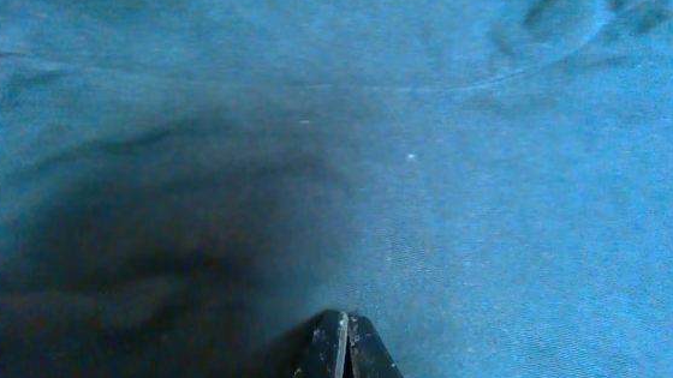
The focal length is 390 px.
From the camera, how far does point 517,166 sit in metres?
0.113

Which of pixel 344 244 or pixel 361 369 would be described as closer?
pixel 361 369

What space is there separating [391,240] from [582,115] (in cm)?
7.4

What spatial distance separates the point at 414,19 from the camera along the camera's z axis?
11.0 cm

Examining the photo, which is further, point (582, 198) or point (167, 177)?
point (582, 198)

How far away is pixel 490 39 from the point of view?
0.116 meters

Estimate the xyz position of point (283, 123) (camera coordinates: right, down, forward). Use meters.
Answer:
(-0.013, -0.017, 0.100)

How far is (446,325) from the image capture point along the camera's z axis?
103 mm

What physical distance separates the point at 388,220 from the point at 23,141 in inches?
3.35

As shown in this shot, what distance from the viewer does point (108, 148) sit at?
90 millimetres

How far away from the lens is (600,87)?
12.2 cm

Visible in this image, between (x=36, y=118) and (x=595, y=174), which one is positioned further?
(x=595, y=174)

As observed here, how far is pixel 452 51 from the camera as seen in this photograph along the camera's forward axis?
112 millimetres

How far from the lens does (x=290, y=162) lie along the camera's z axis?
99 mm

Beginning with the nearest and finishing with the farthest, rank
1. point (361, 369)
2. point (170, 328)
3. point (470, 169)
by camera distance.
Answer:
1. point (361, 369)
2. point (170, 328)
3. point (470, 169)

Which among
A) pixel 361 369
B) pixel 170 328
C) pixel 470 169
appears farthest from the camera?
pixel 470 169

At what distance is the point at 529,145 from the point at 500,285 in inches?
1.65

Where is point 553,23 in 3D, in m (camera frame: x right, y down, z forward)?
(0.069, -0.052, 0.121)

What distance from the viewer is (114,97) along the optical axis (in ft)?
0.299

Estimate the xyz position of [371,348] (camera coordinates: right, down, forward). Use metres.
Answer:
(0.007, 0.030, 0.072)

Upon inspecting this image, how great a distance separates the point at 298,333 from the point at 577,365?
8.2cm

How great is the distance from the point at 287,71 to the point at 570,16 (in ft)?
0.306

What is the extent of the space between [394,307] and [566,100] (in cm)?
8.3
